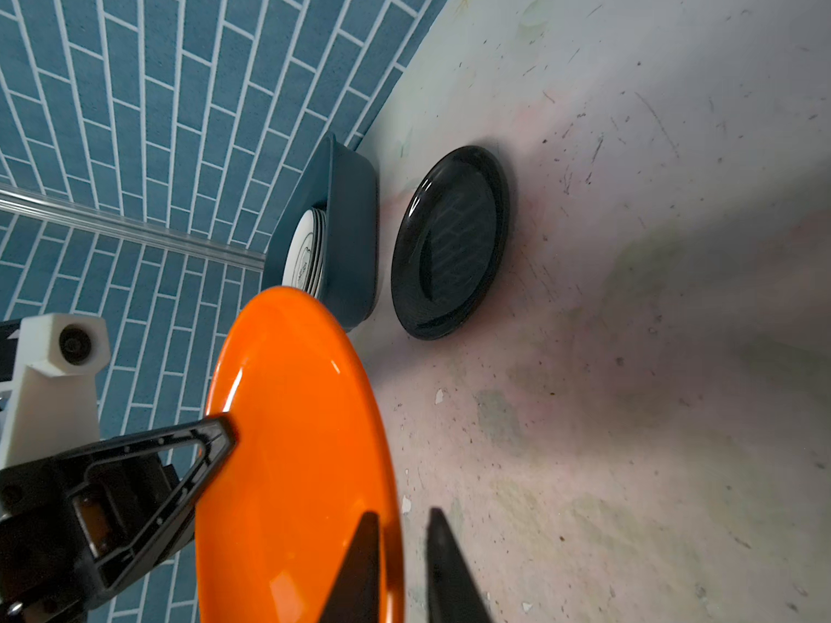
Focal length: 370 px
The black plate located at [449, 248], relative to the gripper: left side or right side?
Answer:
right
Determine how far the end effector tips are from the orange plate located at [307, 473]. (Unit: m)
Answer:
0.048 m
how far do I still have to push forward to be even with the black plate located at [449, 248]
(Unit: m)
Answer:
0.244 m
